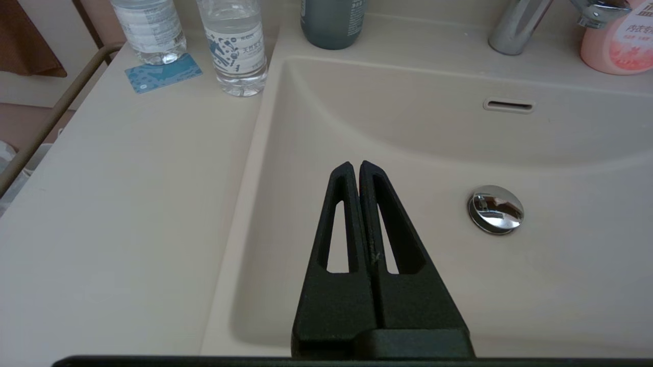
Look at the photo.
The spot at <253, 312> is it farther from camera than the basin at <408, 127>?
Nope.
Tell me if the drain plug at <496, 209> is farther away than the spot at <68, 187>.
Yep.
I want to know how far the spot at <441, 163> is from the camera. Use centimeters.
The depth is 47.5 cm.
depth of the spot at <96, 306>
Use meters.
It's 0.274 m away.
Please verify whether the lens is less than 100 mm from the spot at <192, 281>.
Nope.
